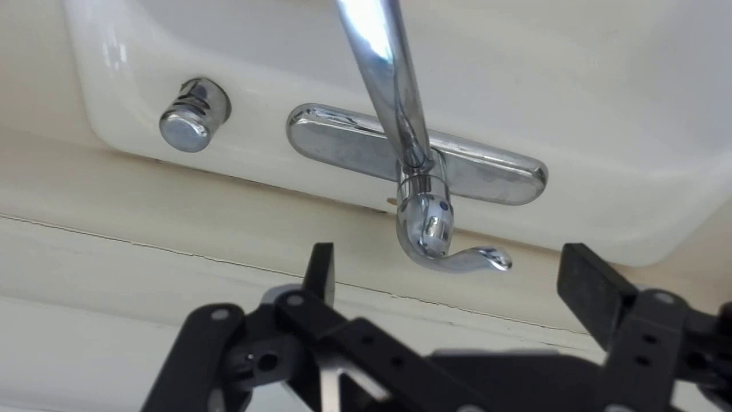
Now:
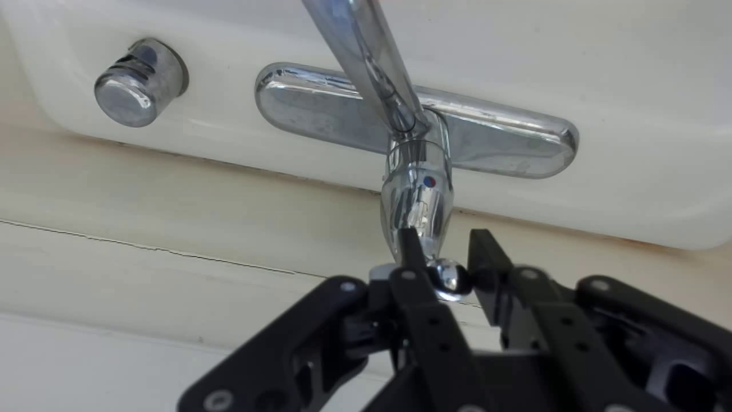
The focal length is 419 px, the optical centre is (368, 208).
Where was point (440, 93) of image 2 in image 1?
[440, 134]
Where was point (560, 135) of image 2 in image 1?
[533, 172]
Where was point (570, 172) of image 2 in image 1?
[540, 201]
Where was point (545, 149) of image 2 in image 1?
[521, 182]
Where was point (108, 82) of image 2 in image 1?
[172, 116]
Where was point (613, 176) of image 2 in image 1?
[574, 205]
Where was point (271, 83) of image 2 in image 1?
[301, 120]
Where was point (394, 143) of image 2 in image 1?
[404, 175]
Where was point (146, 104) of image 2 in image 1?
[202, 134]
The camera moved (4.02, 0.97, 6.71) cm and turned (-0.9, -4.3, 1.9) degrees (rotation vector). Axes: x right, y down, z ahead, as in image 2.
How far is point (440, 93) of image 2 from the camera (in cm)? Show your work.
Match in image 1: (440, 134)
Lens distortion: small
Without the rotation = (440, 134) rotated by (0.9, 4.3, -1.9) degrees = (470, 123)
Shift in x = 470 - 440 = 30 px
Pixels from centre = 470 - 368 = 102 px
Depth = (focal length × move right - pixels from centre × move ahead) / shift = (419 × 4.02 - 102 × 6.71) / 30 = (1684.38 - 684.42) / 30 = 999.96 / 30 = 33.3 cm
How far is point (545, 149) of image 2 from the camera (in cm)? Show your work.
Match in image 1: (521, 182)
Lens distortion: small
Without the rotation = (521, 182) rotated by (0.9, 4.3, -1.9) degrees = (557, 169)
Shift in y = 169 - 149 = 20 px
Pixels from centre = 169 - 208 = -39 px
Depth = (focal length × move down - pixels from centre × move ahead) / shift = (419 × 0.97 - (-39) × 6.71) / 20 = (406.43 - (-261.69)) / 20 = 668.12 / 20 = 33.4 cm
